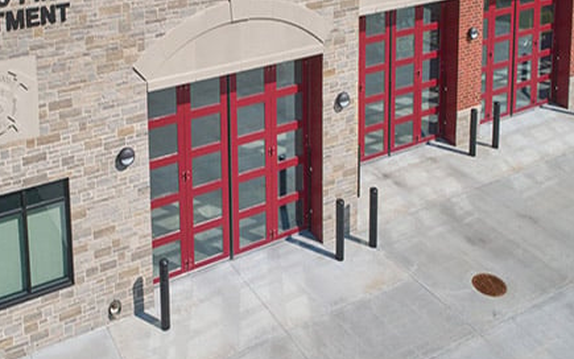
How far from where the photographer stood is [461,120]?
19734 millimetres

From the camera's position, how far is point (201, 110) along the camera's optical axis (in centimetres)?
1421

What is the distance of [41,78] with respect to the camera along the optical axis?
38.2 ft

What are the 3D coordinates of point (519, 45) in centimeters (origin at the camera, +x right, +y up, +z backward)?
(555, 322, -2128)

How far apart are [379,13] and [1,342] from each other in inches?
400

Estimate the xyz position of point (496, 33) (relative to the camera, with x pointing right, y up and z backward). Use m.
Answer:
(4.88, 3.41, -20.69)

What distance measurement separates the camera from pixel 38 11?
11.4 metres

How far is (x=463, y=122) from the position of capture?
19804mm

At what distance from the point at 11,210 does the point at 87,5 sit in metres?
3.06

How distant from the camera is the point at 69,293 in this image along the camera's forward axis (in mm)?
12734

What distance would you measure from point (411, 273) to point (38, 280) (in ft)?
20.1

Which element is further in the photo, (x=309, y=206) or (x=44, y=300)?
(x=309, y=206)

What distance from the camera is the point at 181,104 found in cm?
1392

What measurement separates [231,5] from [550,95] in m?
11.6

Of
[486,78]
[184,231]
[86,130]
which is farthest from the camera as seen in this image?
[486,78]

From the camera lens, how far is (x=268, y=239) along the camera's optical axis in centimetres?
1566

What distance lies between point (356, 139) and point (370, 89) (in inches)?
119

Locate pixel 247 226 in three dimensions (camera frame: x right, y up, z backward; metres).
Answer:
(-0.70, -0.82, -15.43)

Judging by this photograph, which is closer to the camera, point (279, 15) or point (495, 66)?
point (279, 15)

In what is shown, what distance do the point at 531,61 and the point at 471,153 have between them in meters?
3.83

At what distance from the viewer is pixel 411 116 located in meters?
19.5

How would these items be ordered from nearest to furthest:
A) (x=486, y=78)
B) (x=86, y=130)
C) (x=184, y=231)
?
1. (x=86, y=130)
2. (x=184, y=231)
3. (x=486, y=78)

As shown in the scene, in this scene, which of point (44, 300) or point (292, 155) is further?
point (292, 155)
